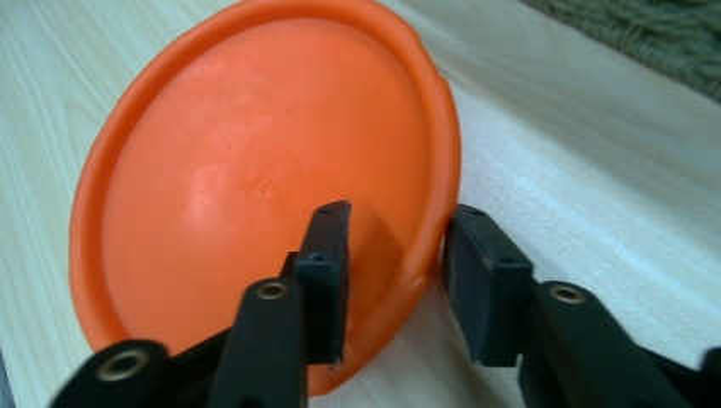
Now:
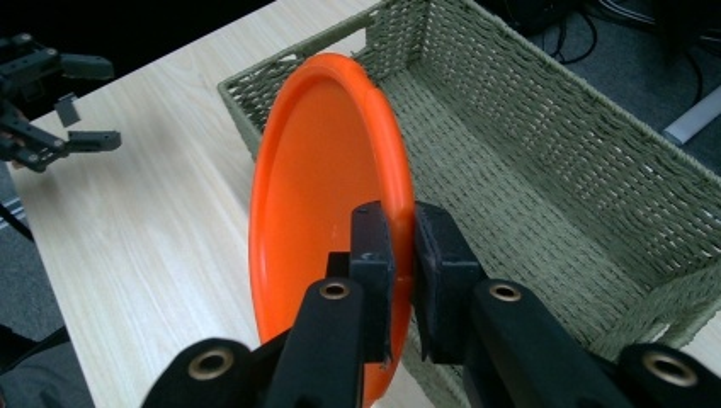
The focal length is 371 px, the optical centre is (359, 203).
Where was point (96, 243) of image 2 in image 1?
out of view
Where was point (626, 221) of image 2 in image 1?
out of view
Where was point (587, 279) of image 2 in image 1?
out of view
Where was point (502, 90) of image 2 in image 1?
out of view
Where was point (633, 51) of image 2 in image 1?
out of view
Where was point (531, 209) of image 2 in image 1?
out of view
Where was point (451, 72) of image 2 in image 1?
out of view
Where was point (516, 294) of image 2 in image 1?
on the gripper
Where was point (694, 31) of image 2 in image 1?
out of view
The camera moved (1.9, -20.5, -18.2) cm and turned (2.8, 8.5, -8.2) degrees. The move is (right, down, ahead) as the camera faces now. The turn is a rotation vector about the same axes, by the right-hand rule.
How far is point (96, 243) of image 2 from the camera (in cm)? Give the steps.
Same point in image 1: out of view, so can't triangulate
Depth by eye ≈ 40.6 cm
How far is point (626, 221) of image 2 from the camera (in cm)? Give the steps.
Same point in image 1: out of view, so can't triangulate
Depth by eye ≈ 36.3 cm
